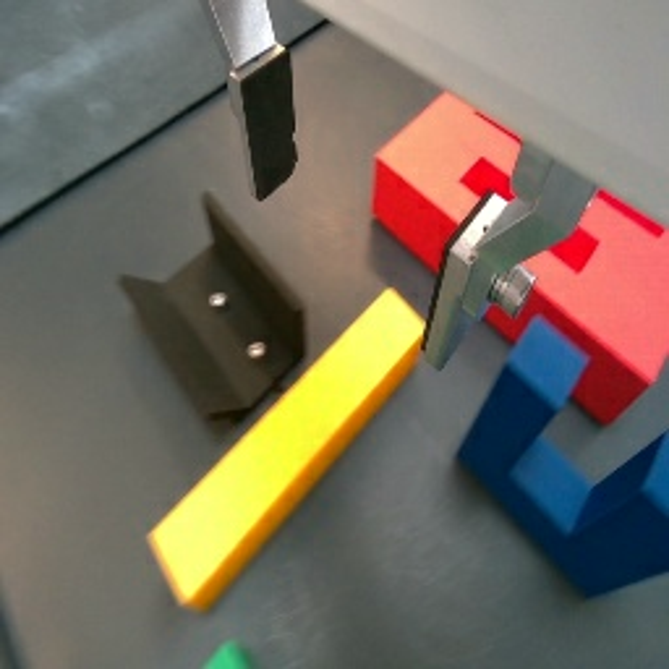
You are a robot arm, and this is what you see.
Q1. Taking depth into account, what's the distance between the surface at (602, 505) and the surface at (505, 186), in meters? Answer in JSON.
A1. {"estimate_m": 0.207}

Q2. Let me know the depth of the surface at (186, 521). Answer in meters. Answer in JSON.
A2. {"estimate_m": 0.234}

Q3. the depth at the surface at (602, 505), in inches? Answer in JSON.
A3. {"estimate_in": 8.4}

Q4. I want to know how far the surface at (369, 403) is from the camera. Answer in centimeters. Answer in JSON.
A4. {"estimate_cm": 27.9}

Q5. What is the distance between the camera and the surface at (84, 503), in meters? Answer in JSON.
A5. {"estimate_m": 0.275}

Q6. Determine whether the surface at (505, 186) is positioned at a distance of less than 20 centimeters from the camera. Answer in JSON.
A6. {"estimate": false}

